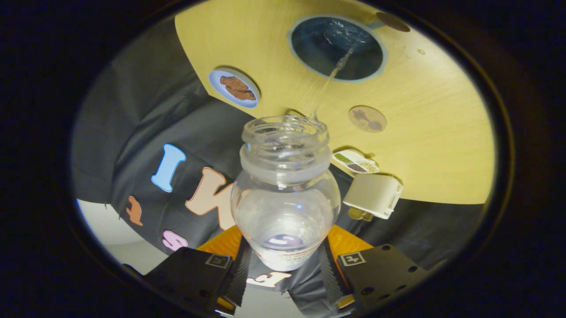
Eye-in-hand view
Input: From the camera's point of view, is point (279, 148) more than 100mm away? (yes/no)
Output: No.
Input: Point (220, 128) is less than 800mm from camera, true? (yes/no)
Output: Yes.
Input: Estimate how far from the lens point (369, 237) is.
Output: 707mm.
